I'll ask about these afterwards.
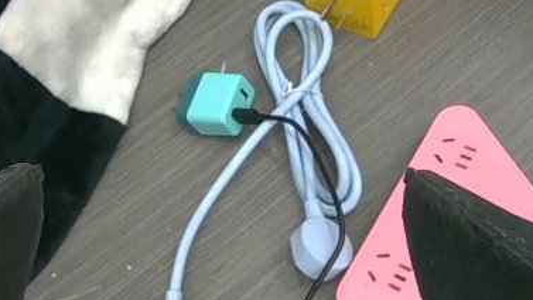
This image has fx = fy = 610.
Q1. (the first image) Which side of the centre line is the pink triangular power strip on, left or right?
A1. Right

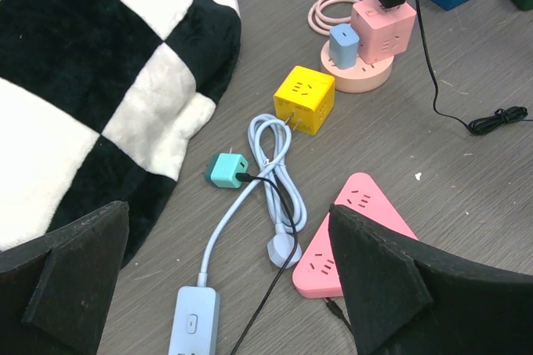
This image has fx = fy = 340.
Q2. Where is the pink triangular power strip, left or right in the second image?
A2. Right

